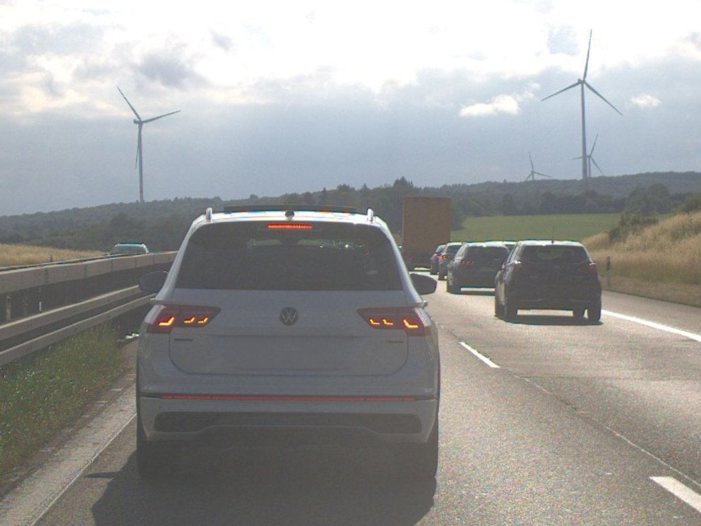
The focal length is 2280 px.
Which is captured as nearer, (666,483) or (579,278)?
(666,483)

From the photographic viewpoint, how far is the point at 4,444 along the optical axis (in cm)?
1396

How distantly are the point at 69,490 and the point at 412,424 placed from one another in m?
2.17

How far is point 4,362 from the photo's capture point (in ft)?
56.6

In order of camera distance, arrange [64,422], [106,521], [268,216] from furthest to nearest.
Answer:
[64,422] > [268,216] > [106,521]

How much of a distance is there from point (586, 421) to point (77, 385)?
4.33 m

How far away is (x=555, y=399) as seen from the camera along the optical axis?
69.7 ft

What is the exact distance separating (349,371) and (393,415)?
348mm

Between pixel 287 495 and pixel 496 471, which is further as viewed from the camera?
pixel 496 471

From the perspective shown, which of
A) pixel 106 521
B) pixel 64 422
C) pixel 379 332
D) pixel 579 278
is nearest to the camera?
pixel 106 521

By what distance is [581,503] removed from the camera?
12915 mm

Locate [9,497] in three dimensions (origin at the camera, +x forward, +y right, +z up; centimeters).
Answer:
(1318, -198, -135)

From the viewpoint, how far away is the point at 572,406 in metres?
20.5

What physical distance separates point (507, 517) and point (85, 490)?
2632 mm

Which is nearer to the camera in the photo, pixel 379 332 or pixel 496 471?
pixel 379 332

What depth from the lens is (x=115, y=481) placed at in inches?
547

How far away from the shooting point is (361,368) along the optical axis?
41.8ft

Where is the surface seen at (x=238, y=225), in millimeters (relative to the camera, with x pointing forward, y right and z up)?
(13262, -656, 220)

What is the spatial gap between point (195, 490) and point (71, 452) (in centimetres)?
262

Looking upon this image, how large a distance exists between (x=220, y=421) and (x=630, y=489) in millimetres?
2683

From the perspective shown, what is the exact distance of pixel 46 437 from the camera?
1631 cm

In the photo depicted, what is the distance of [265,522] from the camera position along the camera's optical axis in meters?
12.4

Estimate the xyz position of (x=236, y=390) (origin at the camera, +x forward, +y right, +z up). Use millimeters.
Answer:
(12693, -638, -703)
